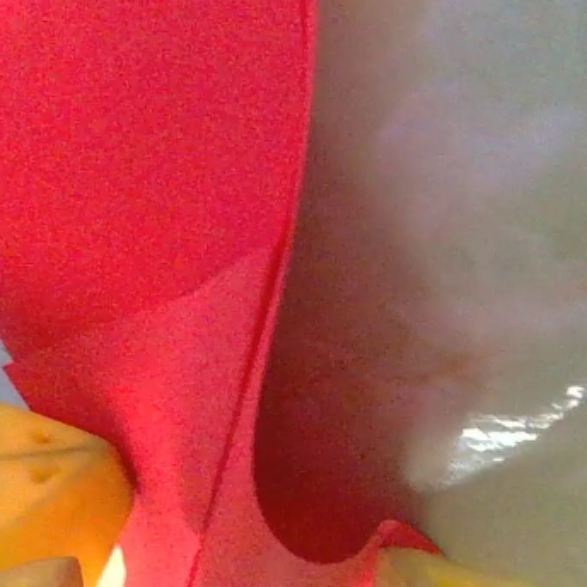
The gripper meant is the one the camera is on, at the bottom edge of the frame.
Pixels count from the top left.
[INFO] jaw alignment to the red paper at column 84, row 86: 2 centimeters to the left and 6 centimeters up
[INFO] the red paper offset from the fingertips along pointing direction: 3 centimeters
